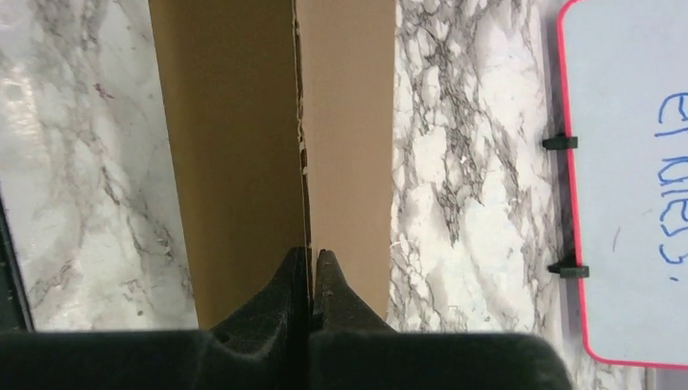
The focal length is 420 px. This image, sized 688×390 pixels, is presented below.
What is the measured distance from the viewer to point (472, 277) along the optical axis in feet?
1.512

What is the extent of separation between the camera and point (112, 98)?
0.992 feet

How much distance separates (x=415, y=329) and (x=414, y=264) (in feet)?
0.228

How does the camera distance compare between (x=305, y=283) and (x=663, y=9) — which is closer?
(x=305, y=283)

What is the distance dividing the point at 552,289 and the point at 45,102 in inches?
21.67

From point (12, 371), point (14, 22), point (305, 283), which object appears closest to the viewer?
point (12, 371)

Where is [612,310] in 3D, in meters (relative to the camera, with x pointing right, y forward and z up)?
(0.310, 0.484, -0.134)

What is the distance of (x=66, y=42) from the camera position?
28.8cm

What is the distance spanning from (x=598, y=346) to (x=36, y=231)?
585mm

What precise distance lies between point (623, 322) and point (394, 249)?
0.294 metres

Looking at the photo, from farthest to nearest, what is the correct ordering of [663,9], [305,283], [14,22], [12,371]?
[663,9] > [14,22] > [305,283] > [12,371]

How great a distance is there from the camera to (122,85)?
30.5cm

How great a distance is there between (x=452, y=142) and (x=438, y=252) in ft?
0.375

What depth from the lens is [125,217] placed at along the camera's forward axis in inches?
12.30

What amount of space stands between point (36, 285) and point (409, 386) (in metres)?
0.351

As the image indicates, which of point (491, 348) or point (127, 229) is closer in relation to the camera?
point (491, 348)

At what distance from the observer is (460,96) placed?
0.432 m

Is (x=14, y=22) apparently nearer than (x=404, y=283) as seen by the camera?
Yes

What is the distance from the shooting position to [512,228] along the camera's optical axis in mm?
479

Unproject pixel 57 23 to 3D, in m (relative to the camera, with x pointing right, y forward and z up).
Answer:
(-0.201, 0.284, 0.120)

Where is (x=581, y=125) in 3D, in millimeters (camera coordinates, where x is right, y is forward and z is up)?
(258, 461, 76)

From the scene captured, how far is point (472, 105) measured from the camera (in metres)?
0.440

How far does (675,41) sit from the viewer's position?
1.363ft
